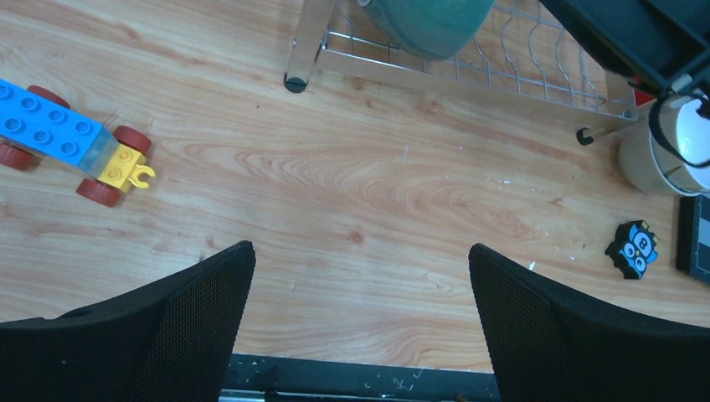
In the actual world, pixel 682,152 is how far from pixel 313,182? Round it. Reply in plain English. Just about 40 centimetres.
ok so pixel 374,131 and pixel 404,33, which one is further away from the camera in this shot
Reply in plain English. Pixel 374,131 sits farther back.
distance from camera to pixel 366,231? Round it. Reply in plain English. Somewhere near 36 centimetres.
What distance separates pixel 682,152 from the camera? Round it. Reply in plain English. Estimated at 39 centimetres.
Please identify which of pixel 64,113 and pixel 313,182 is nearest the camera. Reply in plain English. It's pixel 64,113.
